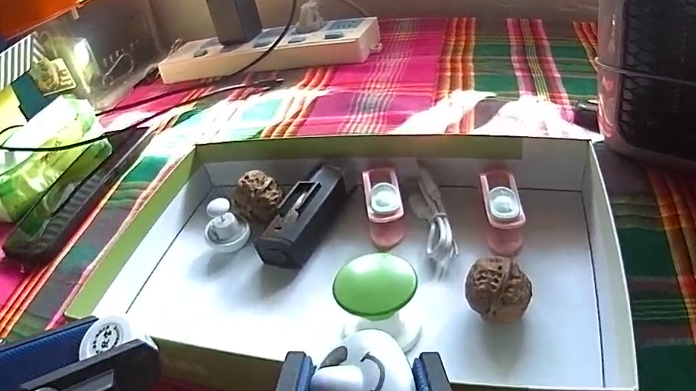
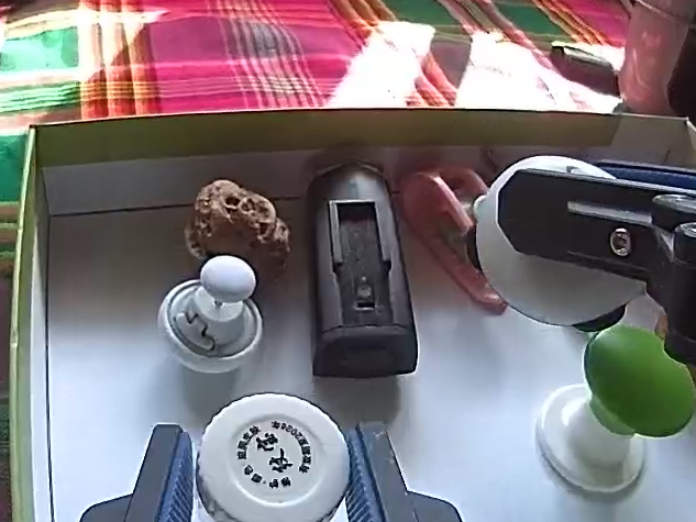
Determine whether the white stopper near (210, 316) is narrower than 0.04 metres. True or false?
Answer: True
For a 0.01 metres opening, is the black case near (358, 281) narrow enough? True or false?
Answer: False
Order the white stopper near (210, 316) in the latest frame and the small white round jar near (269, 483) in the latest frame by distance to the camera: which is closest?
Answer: The small white round jar
